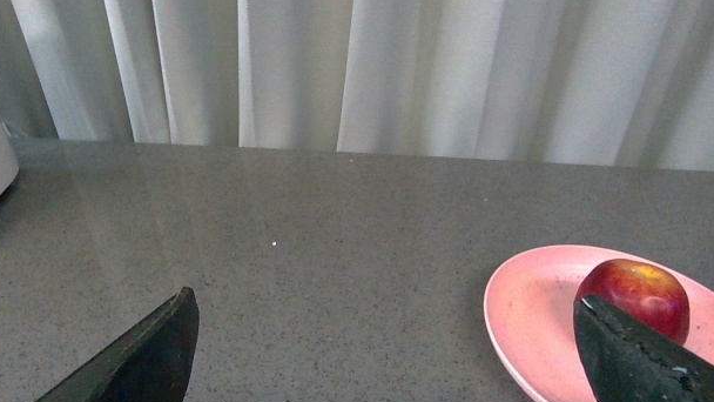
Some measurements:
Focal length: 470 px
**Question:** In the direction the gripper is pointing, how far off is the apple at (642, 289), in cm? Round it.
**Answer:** Around 20 cm.

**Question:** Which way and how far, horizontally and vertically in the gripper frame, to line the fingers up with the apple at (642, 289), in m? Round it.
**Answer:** 0.22 m right / 0.16 m down.

